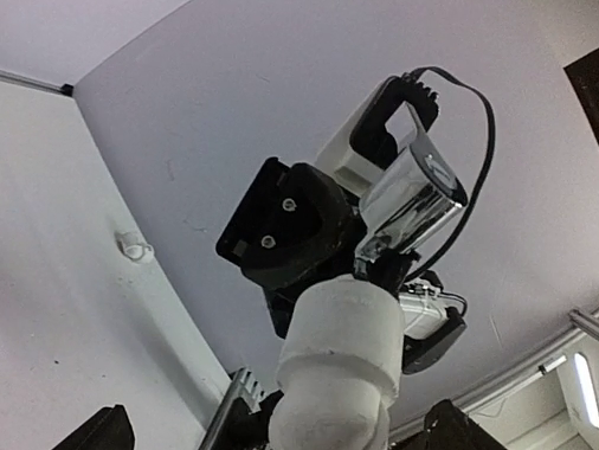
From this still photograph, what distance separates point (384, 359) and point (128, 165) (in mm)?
812

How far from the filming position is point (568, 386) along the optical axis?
413.2 cm

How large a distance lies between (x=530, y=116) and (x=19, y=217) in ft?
3.045

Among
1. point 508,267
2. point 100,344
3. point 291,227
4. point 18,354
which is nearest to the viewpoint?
point 291,227

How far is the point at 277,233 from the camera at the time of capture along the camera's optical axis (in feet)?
0.660

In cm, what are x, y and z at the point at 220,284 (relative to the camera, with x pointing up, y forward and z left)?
(-12.4, 82.1, 16.3)

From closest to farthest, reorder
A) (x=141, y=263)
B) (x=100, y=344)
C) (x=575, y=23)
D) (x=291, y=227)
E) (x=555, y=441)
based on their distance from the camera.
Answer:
(x=291, y=227), (x=100, y=344), (x=141, y=263), (x=575, y=23), (x=555, y=441)

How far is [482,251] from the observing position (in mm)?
770

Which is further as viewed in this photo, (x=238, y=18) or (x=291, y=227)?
(x=238, y=18)

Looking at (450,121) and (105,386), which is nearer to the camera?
(105,386)

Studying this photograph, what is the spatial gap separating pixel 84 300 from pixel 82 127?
411 mm

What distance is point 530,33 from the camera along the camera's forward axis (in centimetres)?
69.8

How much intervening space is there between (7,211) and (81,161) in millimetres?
260

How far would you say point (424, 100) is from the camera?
8.41 inches

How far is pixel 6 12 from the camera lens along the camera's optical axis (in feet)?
1.477

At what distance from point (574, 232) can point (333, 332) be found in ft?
2.847

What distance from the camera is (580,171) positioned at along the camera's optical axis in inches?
28.63

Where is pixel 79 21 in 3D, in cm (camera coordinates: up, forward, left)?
(37.5, 60.1, 40.1)

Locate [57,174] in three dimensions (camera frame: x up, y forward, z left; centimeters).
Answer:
(8.5, 59.3, 40.8)

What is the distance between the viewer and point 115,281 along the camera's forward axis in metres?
0.616

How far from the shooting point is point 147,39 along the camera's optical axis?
772 mm

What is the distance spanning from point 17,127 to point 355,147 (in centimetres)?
58.9

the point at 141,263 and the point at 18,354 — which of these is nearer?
the point at 18,354
